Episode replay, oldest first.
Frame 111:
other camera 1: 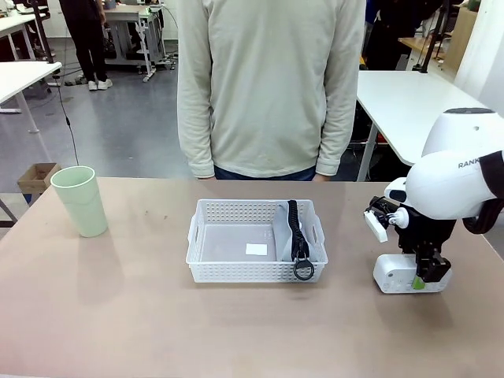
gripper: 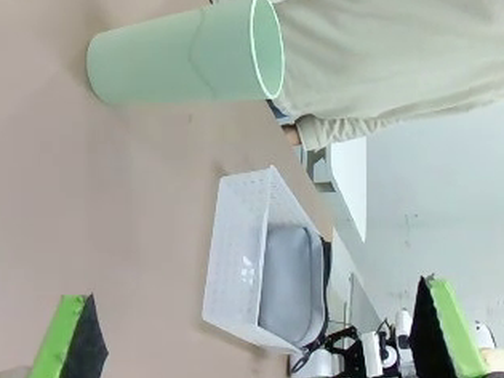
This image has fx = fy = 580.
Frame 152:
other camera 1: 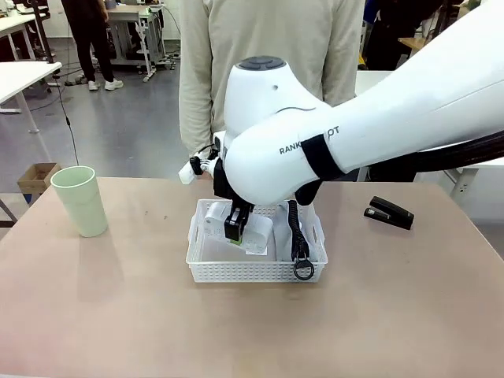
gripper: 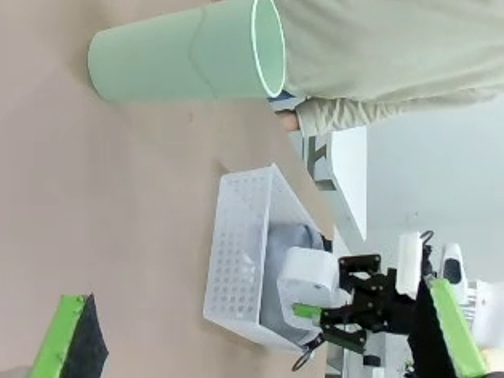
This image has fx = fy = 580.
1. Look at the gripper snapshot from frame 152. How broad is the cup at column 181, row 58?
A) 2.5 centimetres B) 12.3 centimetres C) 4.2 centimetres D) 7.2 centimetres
D
